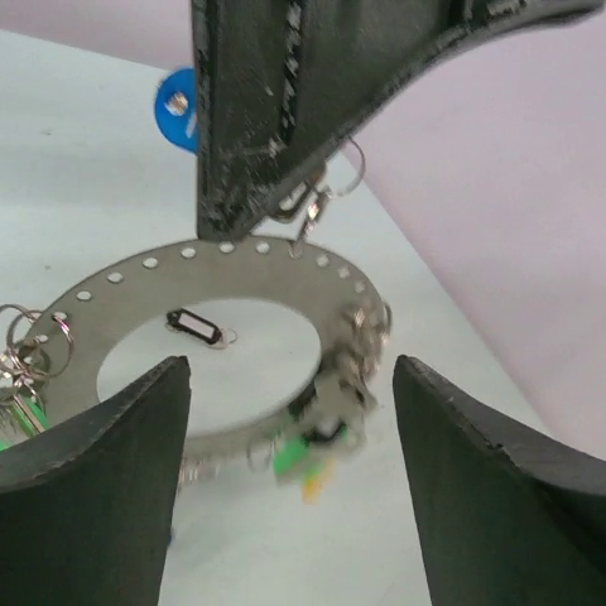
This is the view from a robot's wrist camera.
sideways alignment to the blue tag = left 31 mm
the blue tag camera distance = 147 mm
